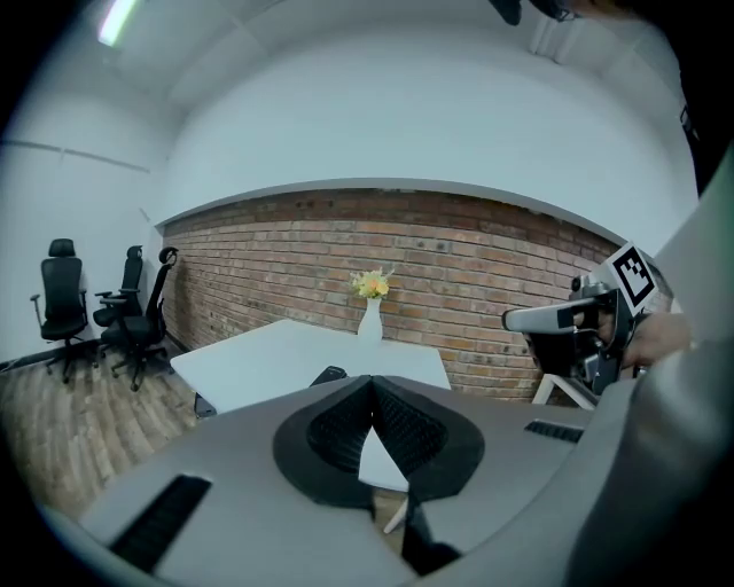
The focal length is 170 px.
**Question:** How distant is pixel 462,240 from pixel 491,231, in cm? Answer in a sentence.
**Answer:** Pixel 491,231 and pixel 462,240 sit about 14.1 cm from each other.

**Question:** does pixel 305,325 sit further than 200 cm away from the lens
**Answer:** No

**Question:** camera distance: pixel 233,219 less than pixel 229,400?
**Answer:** No

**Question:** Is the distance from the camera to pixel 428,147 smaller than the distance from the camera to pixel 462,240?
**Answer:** Yes

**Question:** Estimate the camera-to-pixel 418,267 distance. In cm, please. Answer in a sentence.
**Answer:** Pixel 418,267 appears at a camera distance of 71.8 cm.

